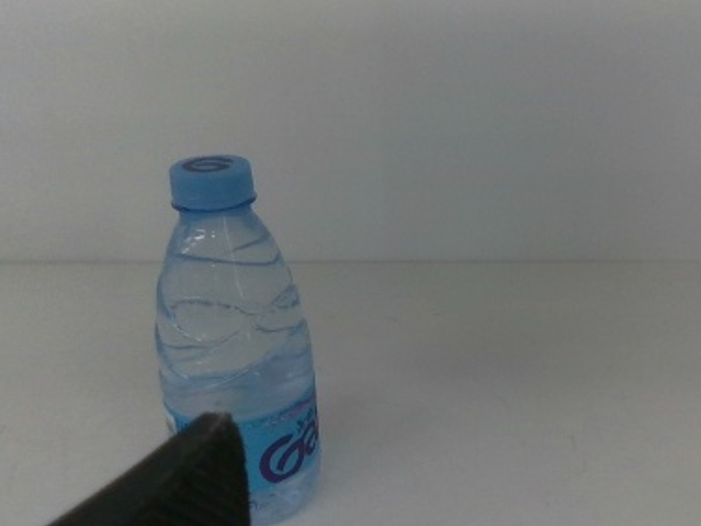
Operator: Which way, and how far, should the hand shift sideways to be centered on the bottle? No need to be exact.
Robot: 4 inches to the left
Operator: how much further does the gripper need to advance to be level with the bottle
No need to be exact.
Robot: About 8 inches
